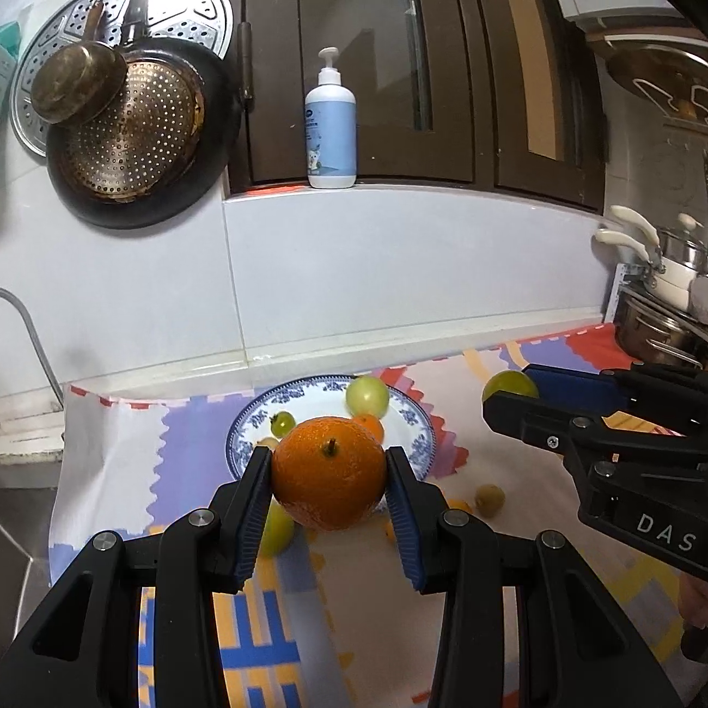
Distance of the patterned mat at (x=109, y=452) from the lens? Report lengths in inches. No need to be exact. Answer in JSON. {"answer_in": 13}
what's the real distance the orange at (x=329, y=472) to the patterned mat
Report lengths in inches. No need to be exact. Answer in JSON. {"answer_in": 14}
